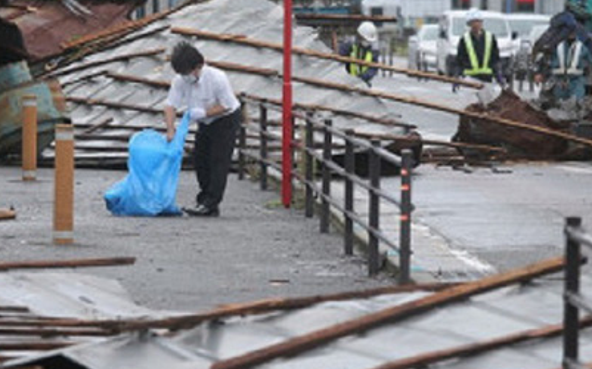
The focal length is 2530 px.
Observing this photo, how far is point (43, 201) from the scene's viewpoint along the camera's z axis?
22768mm

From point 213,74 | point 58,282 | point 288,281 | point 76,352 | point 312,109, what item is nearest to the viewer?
point 76,352

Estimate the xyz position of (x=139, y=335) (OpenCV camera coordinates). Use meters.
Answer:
(-0.69, 0.67, 11.18)

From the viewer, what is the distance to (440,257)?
17285 mm

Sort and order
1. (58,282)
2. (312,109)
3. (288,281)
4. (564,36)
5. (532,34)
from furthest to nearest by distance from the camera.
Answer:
(532,34) > (564,36) > (312,109) > (288,281) > (58,282)

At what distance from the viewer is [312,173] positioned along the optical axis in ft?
69.6

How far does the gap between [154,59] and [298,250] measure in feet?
36.0

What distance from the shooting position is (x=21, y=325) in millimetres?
11355

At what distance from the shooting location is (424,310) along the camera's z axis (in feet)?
36.0

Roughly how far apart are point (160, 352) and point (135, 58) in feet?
59.5

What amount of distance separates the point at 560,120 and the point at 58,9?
6.47 metres

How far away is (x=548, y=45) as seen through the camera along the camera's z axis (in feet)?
109

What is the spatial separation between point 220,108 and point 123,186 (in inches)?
41.7

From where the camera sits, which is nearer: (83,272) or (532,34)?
(83,272)

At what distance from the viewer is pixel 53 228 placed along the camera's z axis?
18.7 metres

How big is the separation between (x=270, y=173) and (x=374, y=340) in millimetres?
14656

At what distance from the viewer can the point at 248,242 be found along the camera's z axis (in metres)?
18.7

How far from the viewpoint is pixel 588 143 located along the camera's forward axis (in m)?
29.4

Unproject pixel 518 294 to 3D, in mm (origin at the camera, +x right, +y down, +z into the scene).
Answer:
(1003, 495, 11430)

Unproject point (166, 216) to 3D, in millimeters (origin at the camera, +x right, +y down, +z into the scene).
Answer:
(-1084, 265, 21099)

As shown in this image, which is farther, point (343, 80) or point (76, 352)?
point (343, 80)

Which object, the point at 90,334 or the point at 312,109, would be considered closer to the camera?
the point at 90,334

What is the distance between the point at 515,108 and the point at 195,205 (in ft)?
30.5
